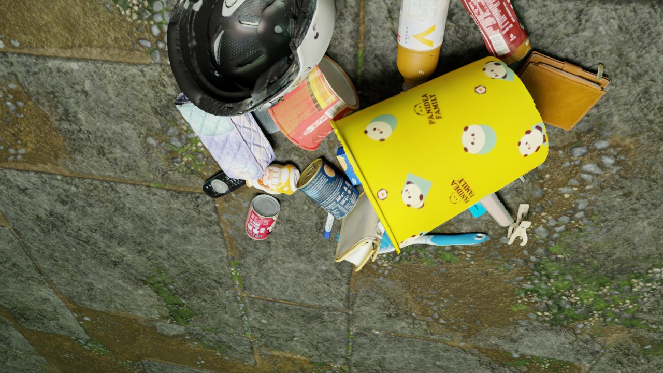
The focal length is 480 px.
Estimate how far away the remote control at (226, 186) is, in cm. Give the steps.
Opposite edges: (210, 197), (244, 180)
Actual size parallel to the image plane ≈ 8.3 cm
Size in pixels = sqrt((244 - 210)^2 + (197 - 180)^2) = 38 px
Depth = focal length * actual size / size in pixels = 480 * 8.3 / 38 = 104.8 cm
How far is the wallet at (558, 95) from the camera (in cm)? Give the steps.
Opposite edges: (518, 75), (604, 93)
Actual size parallel to the image plane ≈ 14.0 cm
Size in pixels = sqrt((604 - 518)^2 + (93 - 75)^2) = 88 px
Depth = focal length * actual size / size in pixels = 480 * 14.0 / 88 = 76.4 cm
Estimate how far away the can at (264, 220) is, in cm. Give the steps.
Opposite edges: (269, 195), (254, 239)
Actual size parallel to the image plane ≈ 10.7 cm
Size in pixels = sqrt((269 - 254)^2 + (239 - 195)^2) = 46 px
Depth = focal length * actual size / size in pixels = 480 * 10.7 / 46 = 111.7 cm
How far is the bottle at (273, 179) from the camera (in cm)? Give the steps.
Opposite edges: (246, 180), (297, 181)
Actual size parallel to the image plane ≈ 10.7 cm
Size in pixels = sqrt((297 - 246)^2 + (181 - 180)^2) = 51 px
Depth = focal length * actual size / size in pixels = 480 * 10.7 / 51 = 100.7 cm
